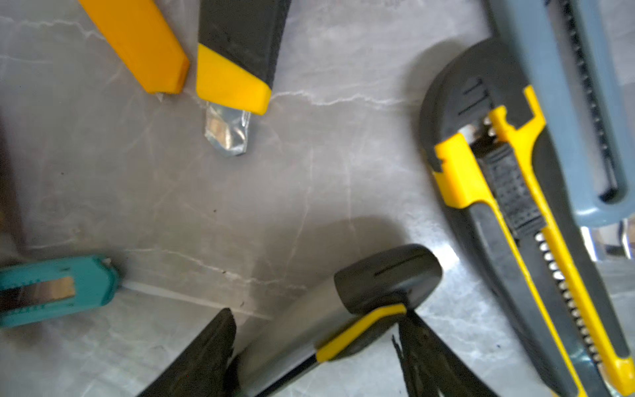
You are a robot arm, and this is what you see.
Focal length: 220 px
Operator: A lid slides in horizontally and hides the art knife at pixel <370, 292> only after hiding the yellow-and-black utility knife at pixel <515, 206>. From which side of the image does it enter: left or right?
Robot: right
Operator: In a left-right mirrored copy of the photo, which side of the art knife at pixel <370, 292> is the yellow-and-black utility knife at pixel <515, 206> on, right or left?
Robot: left
